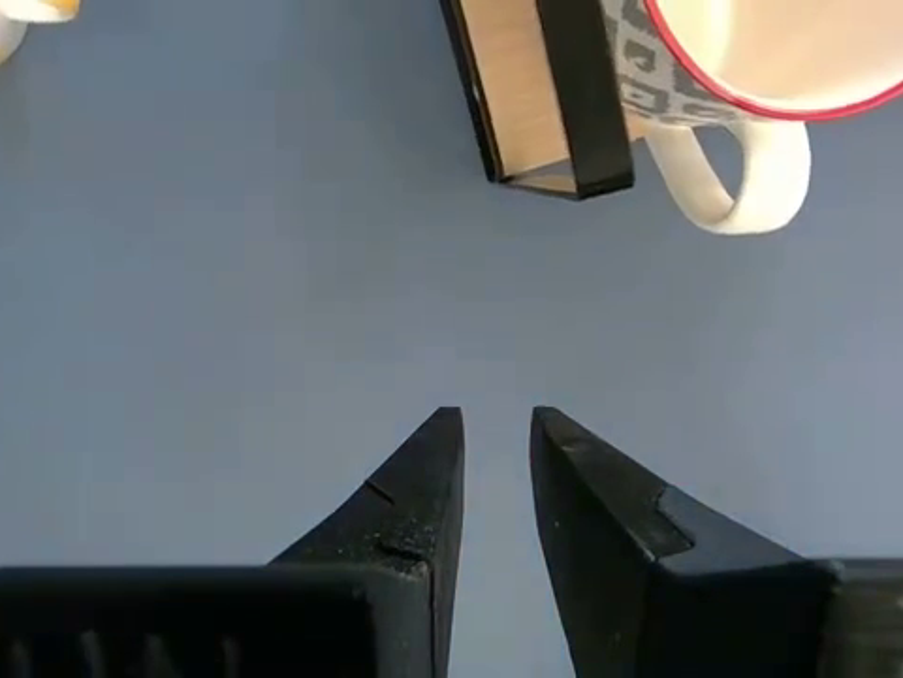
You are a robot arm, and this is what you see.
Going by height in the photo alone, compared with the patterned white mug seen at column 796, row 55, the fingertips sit lower.
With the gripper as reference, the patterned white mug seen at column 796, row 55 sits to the right.
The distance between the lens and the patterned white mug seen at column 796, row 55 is 133 mm.
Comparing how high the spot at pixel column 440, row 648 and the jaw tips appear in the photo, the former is lower.
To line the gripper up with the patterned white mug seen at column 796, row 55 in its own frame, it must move 67 mm up.
